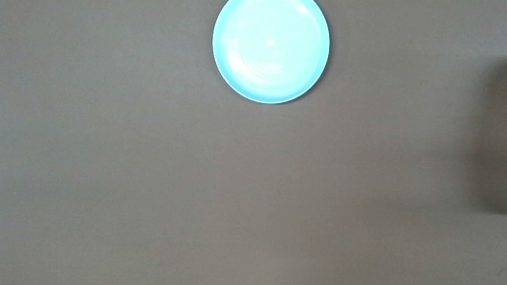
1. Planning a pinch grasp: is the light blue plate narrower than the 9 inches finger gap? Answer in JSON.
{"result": true}
